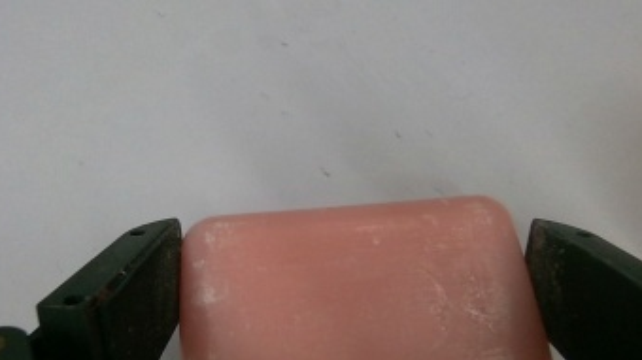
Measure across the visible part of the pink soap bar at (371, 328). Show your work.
Real size: about 6.8 cm
Endpoints: (184, 343), (538, 316)
Size in the image = sqrt((538 - 184)^2 + (343 - 316)^2) = 355 px
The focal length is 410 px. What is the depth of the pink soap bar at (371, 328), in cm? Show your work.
Depth = focal length * real size / size in the image = 410 * 6.8 / 355 = 7.9 cm
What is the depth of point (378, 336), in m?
0.075
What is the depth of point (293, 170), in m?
0.128
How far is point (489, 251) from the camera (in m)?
0.080
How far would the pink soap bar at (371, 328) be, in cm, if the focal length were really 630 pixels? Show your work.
Depth = focal length * real size / size in the image = 630 * 6.8 / 355 = 12.1 cm
